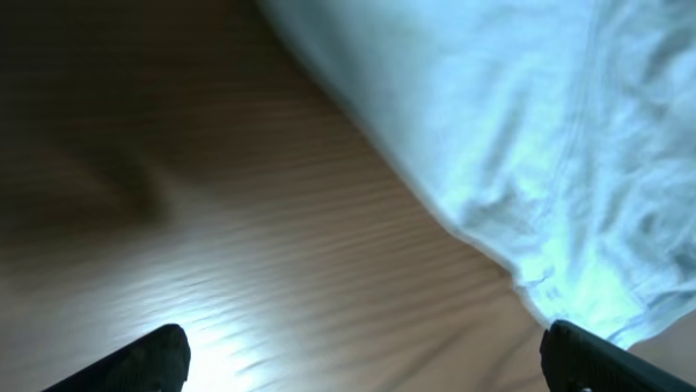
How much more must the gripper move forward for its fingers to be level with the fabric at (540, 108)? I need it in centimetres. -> 12.9 cm
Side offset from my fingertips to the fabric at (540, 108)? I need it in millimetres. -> 91 mm to the right
